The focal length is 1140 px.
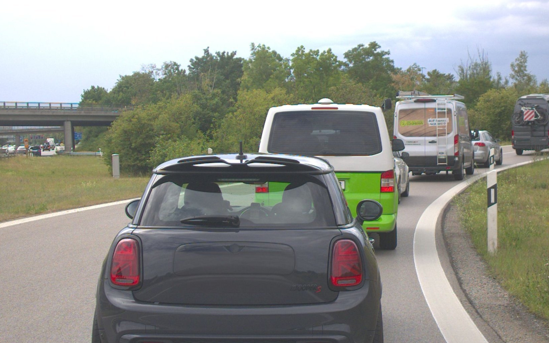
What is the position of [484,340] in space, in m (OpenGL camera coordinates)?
(1.59, -1.27, -8.69)

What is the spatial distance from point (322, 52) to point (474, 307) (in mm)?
66234

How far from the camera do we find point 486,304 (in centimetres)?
1110

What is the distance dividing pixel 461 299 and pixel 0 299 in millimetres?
4391

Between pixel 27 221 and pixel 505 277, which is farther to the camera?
pixel 27 221

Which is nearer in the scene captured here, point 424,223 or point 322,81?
point 424,223

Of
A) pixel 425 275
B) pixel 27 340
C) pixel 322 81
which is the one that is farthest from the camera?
pixel 322 81

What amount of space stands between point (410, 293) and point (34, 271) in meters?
4.42

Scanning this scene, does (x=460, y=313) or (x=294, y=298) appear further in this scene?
(x=460, y=313)

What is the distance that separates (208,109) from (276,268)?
7073 centimetres

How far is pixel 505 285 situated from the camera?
483 inches

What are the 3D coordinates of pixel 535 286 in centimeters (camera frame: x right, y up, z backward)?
(250, -109, -1102)

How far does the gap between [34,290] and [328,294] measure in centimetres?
569

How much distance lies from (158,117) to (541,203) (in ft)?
136

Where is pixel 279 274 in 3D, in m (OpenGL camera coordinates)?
(0.03, -0.58, -6.45)

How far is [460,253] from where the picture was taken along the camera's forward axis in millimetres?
15471

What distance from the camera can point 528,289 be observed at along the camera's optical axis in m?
11.2

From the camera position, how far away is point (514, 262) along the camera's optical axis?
43.2 ft

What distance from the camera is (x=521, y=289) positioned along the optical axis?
461 inches

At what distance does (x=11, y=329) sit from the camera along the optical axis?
916cm

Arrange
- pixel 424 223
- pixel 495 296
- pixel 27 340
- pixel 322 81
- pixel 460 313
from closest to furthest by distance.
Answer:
pixel 27 340, pixel 460 313, pixel 495 296, pixel 424 223, pixel 322 81

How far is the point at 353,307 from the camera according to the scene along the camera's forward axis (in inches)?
253

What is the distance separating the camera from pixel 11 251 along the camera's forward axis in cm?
1510
